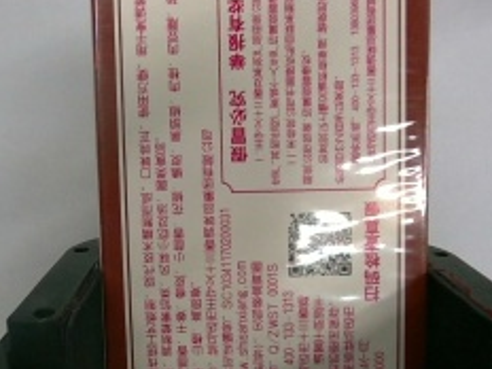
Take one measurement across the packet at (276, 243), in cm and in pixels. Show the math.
Real size ≈ 5.3 cm
Edges: (102, 243), (423, 243)
Size in pixels = 423 - 102 = 321 px
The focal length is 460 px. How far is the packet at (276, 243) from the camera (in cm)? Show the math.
Depth = focal length * real size / size in pixels = 460 * 5.3 / 321 = 7.6 cm
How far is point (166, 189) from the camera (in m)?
0.075
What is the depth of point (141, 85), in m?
0.072
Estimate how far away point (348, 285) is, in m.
0.077
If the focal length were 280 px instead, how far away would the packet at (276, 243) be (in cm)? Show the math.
Depth = focal length * real size / size in pixels = 280 * 5.3 / 321 = 4.6 cm
